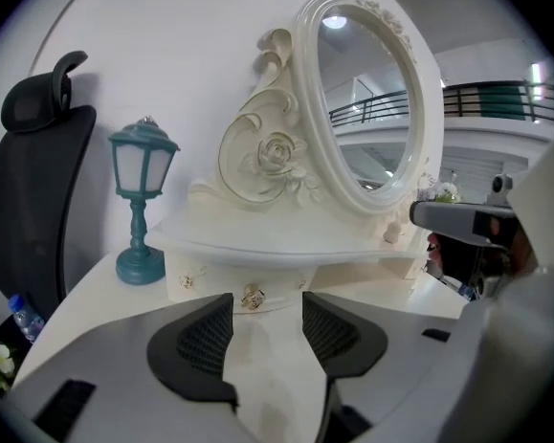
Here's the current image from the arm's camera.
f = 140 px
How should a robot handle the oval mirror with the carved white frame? It should move slowly and avoid knocking or pressing on the glass and the carved decoration, which could break.
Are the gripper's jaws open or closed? The gripper's jaws are open, with a clear gap between them.
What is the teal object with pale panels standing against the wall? It is a lamp shaped like an old-fashioned street lantern.
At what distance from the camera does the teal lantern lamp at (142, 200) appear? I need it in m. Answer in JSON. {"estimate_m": 0.121}
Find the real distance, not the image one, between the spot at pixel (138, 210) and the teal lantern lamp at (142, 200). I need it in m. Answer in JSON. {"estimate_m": 0.017}
